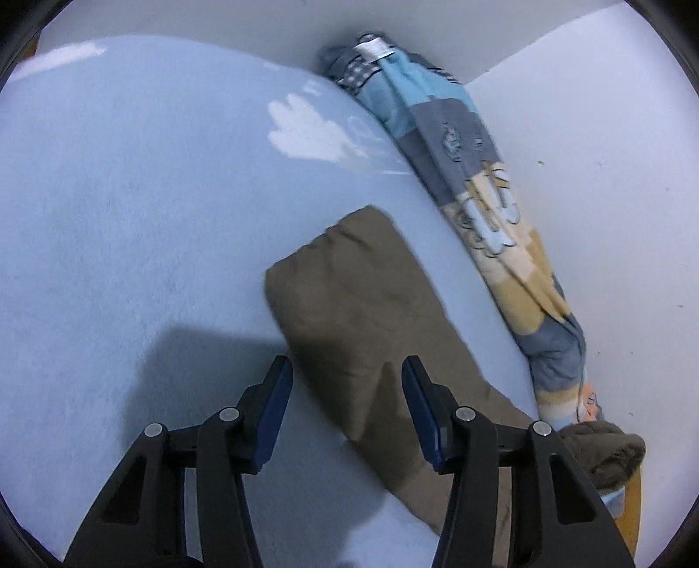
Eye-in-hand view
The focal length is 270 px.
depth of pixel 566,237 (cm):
65
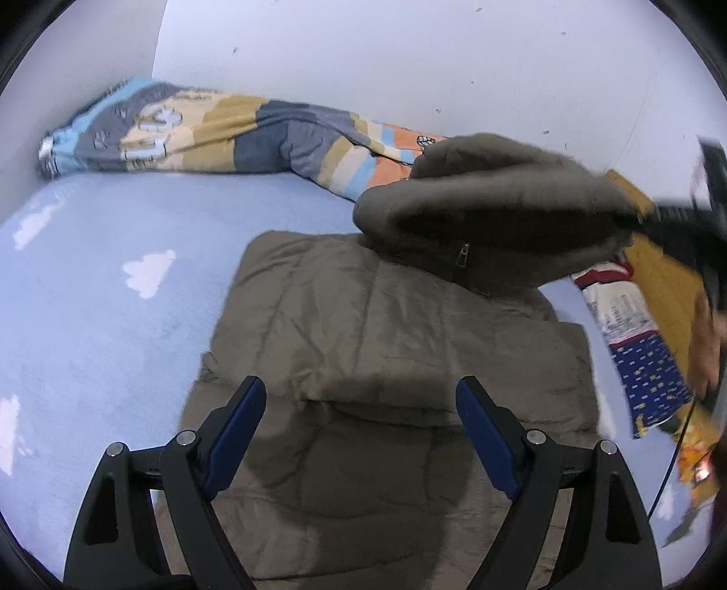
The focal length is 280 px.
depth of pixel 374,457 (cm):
18
